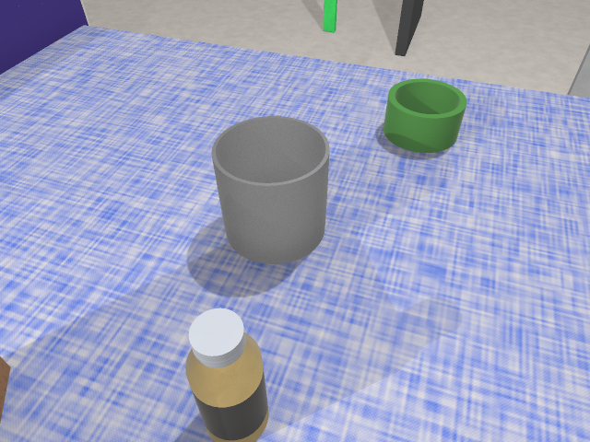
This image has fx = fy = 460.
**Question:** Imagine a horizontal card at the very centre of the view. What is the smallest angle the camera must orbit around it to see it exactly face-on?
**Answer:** 45°.

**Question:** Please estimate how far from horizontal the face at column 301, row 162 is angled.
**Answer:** 90°.

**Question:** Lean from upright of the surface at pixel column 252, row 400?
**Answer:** 0°.

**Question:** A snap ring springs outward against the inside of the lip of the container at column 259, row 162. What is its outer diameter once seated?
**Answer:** 10 cm.

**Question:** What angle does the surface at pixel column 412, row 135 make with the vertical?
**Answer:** 0°.

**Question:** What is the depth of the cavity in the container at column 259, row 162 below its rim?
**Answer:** 9 cm.

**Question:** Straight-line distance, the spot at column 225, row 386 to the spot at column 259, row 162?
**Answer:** 26 cm.

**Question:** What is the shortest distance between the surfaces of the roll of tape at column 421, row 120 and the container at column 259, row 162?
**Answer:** 15 cm.

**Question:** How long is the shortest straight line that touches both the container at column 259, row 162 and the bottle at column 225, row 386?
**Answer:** 12 cm.

